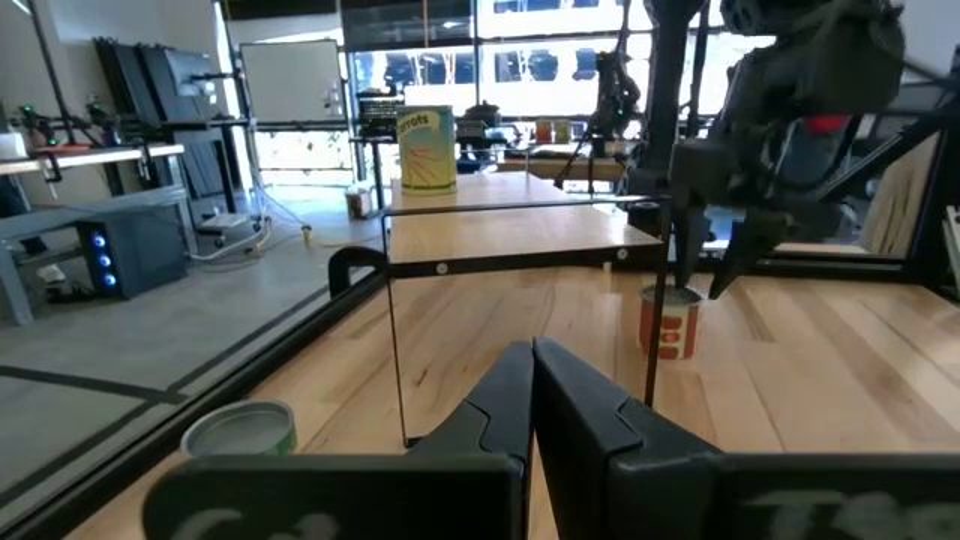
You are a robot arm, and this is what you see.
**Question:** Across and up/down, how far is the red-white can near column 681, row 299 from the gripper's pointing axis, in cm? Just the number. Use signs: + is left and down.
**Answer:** (-17.9, 12.7)

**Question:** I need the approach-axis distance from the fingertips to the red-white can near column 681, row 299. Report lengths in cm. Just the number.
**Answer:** 33.8

